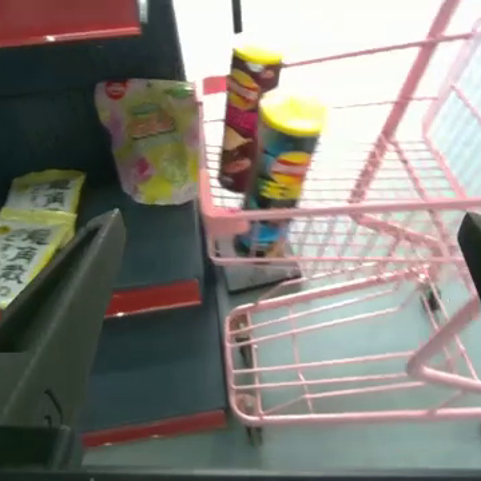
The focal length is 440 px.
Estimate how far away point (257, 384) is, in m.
0.959
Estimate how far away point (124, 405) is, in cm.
95.1
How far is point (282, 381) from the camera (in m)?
1.082
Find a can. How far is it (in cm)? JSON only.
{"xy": [255, 62], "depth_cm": 49.9}
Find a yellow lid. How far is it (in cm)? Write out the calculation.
Position in the image: (291, 114)
Endpoints: (259, 107), (324, 121)
Apparent size = sqrt((324 - 259)**2 + (121 - 107)**2) = 66 px
Physical size ~ 6.3 cm
Depth = focal length * physical size / apparent size = 440 * 6.3 / 66 = 42.0 cm
